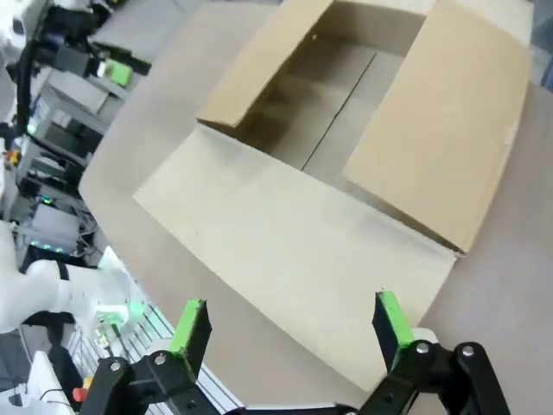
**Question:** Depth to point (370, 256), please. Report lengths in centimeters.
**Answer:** ~25 cm.

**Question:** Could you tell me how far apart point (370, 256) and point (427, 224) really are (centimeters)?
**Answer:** ~5 cm.

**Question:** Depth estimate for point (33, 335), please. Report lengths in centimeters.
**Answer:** ~232 cm.

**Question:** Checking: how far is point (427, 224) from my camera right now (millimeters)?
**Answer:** ~226 mm.

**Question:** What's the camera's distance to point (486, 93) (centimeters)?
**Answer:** ~23 cm.

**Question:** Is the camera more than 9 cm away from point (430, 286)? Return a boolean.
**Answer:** True

